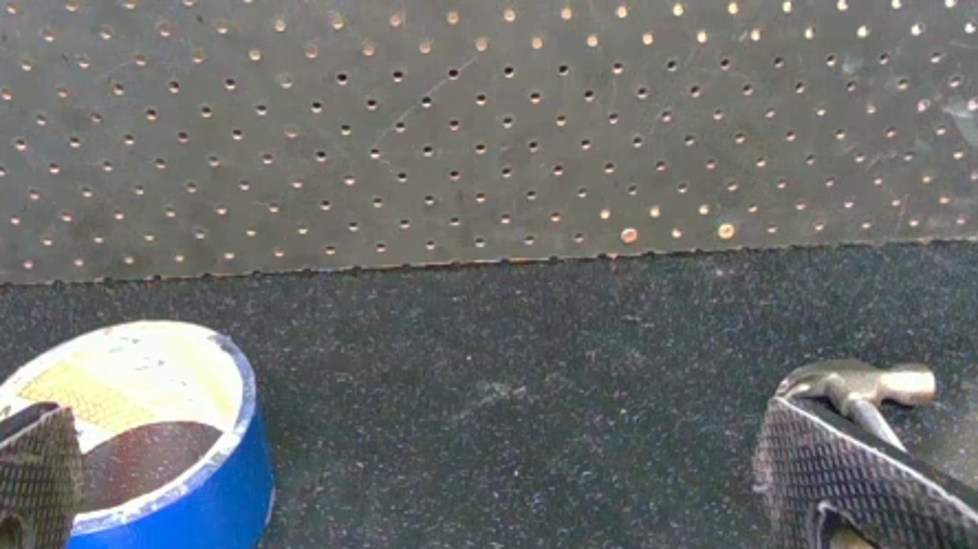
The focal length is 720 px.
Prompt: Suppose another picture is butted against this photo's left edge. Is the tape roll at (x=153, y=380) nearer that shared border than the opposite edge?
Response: yes

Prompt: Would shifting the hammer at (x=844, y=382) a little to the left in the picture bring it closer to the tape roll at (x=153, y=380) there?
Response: yes

